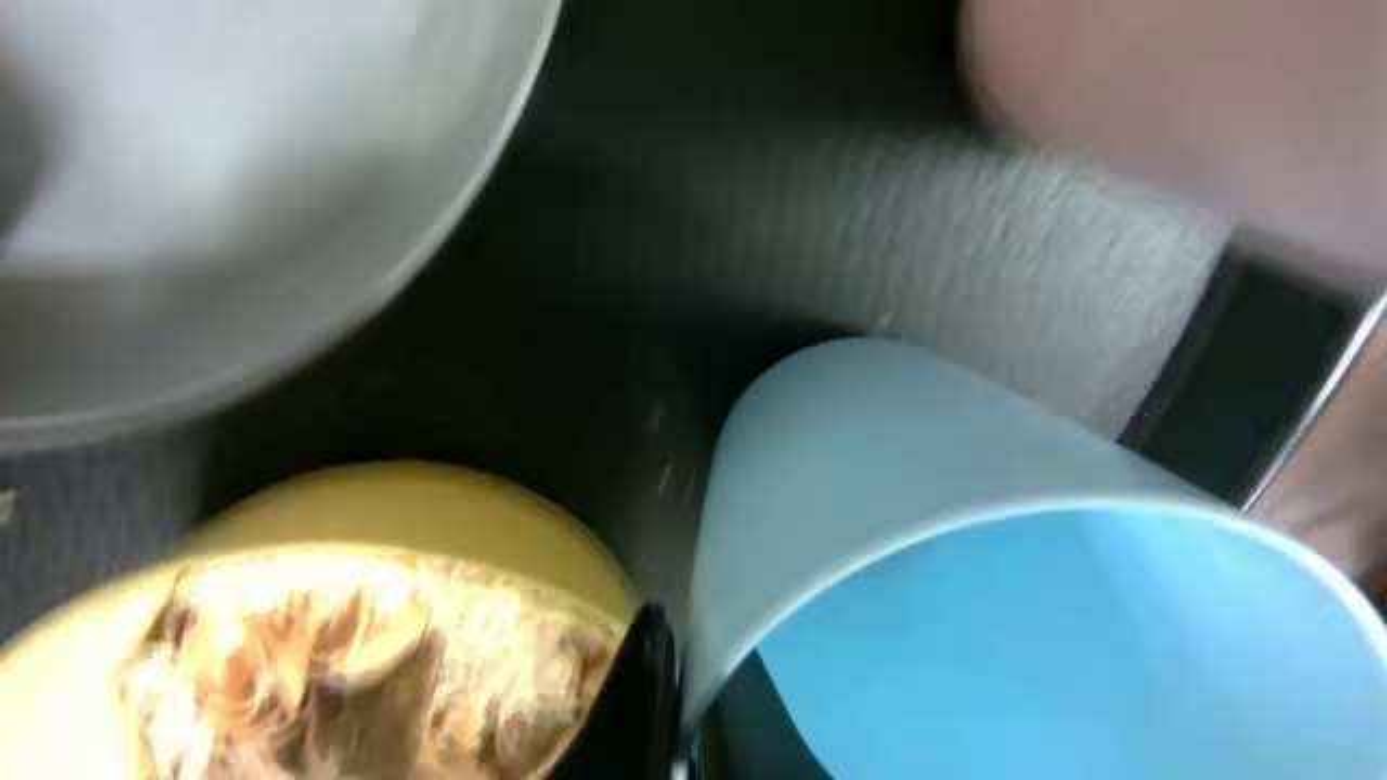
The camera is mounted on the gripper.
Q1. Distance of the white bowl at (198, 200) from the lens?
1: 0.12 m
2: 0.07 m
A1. 1: 0.12 m

